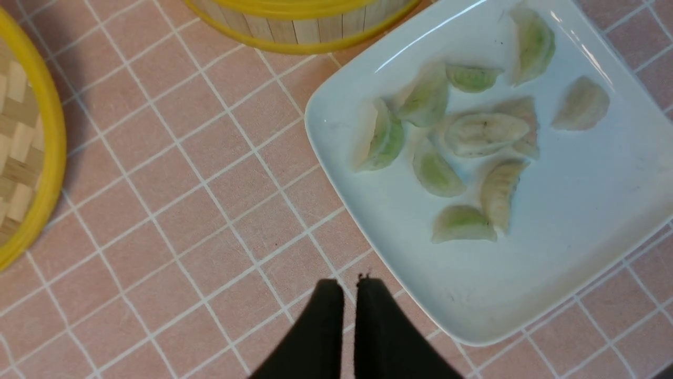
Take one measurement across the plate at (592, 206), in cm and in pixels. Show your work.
Real size ≈ 23.8 cm
Edges: (404, 24), (591, 280)
Apparent size = √((591 − 404)² + (280 − 24)²) = 317 px
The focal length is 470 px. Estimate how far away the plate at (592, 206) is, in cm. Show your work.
Depth = focal length × real size ÷ apparent size = 470 × 23.8 ÷ 317 = 35.3 cm
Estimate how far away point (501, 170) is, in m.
0.359
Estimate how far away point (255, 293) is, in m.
0.364
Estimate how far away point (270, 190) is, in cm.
37.3
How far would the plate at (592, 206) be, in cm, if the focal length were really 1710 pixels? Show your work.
Depth = focal length × real size ÷ apparent size = 1710 × 23.8 ÷ 317 = 128.4 cm
